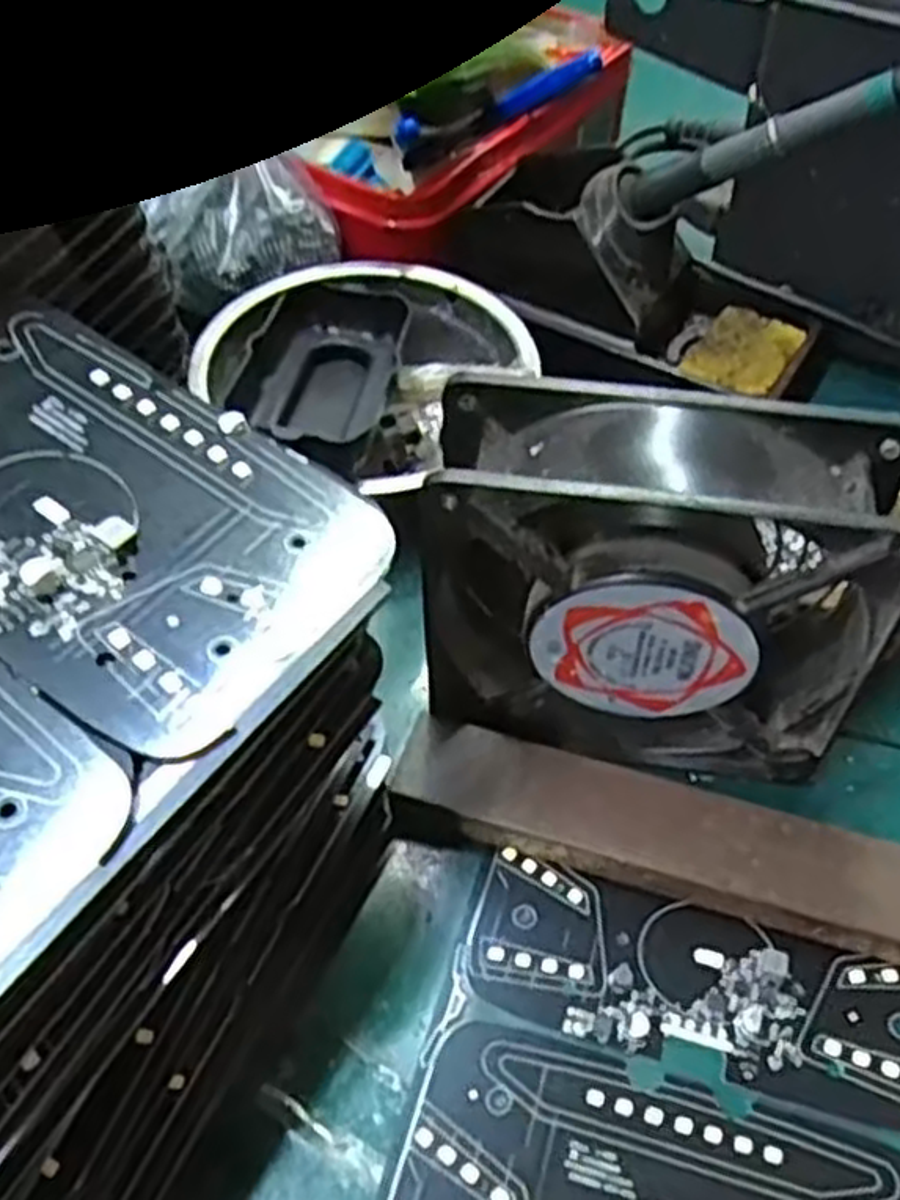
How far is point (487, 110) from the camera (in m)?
0.465
